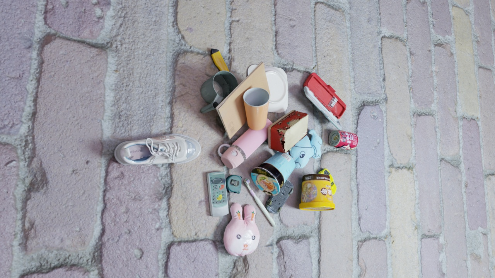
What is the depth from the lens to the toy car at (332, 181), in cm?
128.7
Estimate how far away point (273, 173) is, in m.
1.090
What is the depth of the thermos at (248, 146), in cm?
112.5
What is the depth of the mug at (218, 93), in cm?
106.5
